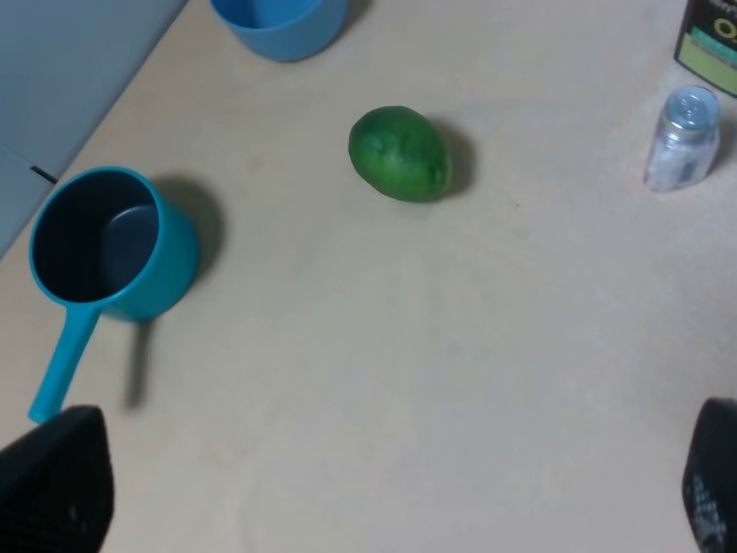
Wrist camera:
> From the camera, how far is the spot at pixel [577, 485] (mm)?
425 mm
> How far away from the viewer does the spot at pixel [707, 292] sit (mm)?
452 mm
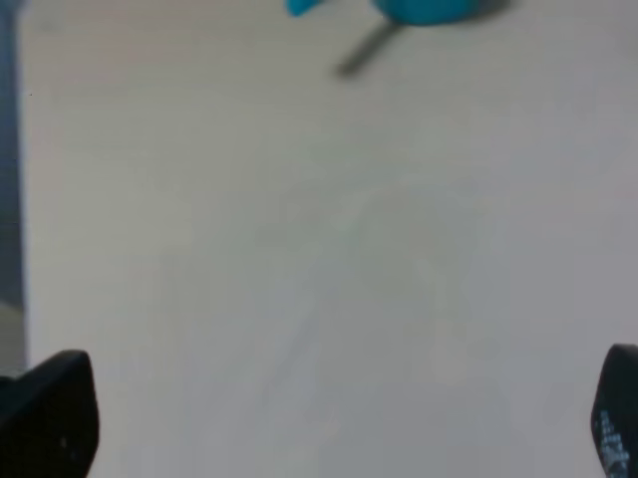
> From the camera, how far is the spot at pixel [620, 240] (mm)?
403 mm
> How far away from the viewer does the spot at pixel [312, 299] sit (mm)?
422 mm
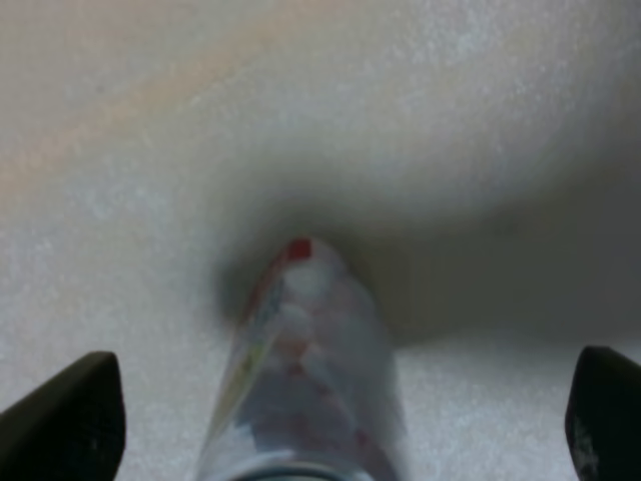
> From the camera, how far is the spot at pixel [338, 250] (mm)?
134 mm
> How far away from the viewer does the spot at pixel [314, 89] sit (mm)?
124 mm
